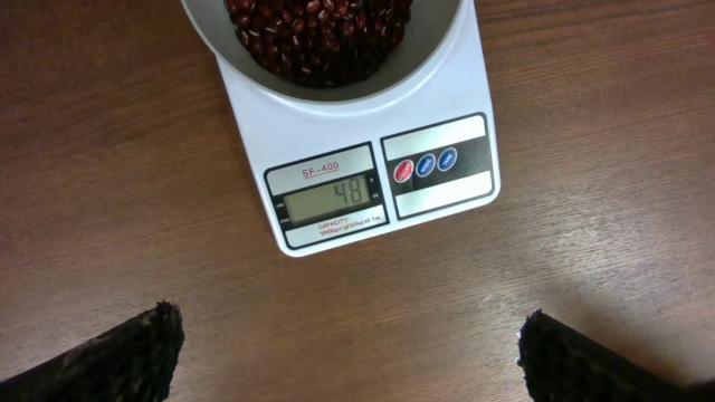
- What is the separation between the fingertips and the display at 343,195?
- Roughly 13.9 centimetres.
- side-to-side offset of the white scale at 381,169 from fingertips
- 1.5 centimetres right.
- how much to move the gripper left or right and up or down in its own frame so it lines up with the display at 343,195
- 0.9 centimetres left, 2.5 centimetres down.
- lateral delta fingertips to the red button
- 3.1 centimetres right.
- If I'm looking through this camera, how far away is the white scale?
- Roughly 22.7 centimetres.
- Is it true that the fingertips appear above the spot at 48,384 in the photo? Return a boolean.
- True.
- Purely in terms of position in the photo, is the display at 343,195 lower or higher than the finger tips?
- Higher.
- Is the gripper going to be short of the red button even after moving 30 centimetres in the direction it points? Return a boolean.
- False
